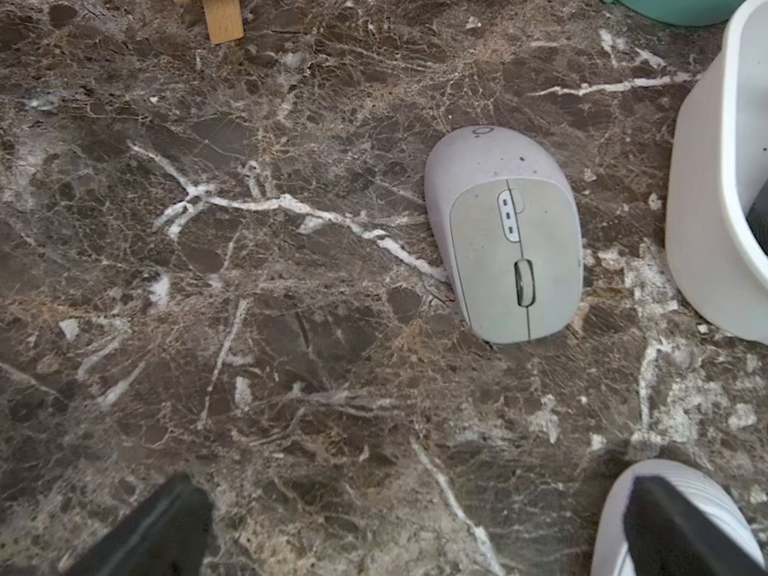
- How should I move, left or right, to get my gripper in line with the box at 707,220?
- right
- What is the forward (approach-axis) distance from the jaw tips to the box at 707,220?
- 11 centimetres
